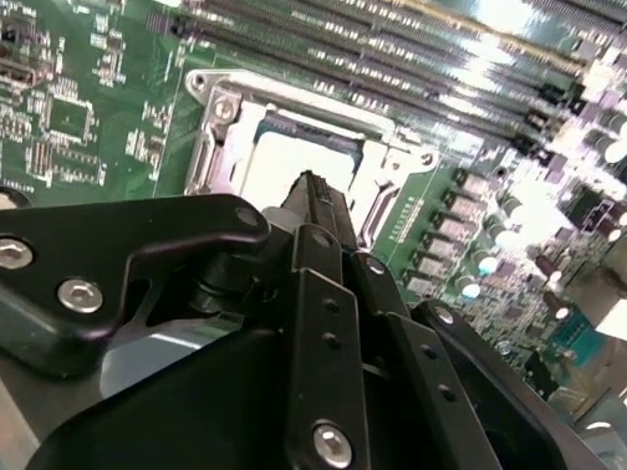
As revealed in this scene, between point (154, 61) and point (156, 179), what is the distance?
4.8cm

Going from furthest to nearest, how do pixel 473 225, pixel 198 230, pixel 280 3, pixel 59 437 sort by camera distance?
pixel 473 225 > pixel 280 3 > pixel 198 230 > pixel 59 437

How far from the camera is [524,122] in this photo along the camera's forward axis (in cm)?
19.5

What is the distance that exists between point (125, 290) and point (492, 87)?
0.161 metres

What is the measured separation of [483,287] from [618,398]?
0.074 meters

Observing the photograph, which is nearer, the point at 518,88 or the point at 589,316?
the point at 518,88

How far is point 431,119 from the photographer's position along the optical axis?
0.195 metres

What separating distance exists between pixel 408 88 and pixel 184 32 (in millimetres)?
84

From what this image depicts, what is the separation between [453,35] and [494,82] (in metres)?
0.024

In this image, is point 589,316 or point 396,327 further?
point 589,316

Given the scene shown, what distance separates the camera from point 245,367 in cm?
8.1

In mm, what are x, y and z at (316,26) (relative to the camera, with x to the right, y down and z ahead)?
(1, -73, 174)

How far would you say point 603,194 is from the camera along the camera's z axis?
0.700 ft

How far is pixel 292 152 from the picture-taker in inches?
7.56

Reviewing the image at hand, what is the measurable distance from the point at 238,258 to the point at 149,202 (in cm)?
2.2

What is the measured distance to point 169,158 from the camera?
19.9 centimetres

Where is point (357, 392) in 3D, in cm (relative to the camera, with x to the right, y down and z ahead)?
(0.7, 2.4, 7.6)

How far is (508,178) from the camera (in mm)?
210

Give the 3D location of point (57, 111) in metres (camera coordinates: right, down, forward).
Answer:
(-0.101, -0.049, 0.188)

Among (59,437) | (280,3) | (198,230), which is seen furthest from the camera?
(280,3)

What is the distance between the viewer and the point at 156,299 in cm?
9.9

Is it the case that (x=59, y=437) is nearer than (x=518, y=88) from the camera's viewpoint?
Yes

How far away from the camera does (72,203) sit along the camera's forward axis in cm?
20.7
